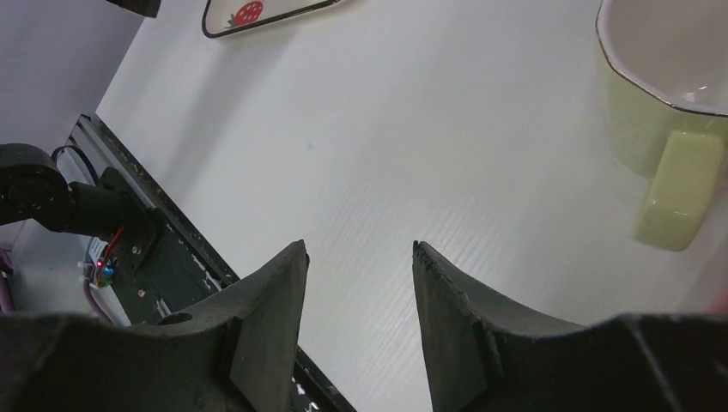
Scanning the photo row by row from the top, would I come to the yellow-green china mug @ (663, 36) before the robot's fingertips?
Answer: yes
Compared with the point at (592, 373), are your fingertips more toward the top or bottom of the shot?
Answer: top
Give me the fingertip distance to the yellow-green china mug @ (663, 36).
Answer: 16.6 cm
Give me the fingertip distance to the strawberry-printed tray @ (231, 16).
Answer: 44.3 cm
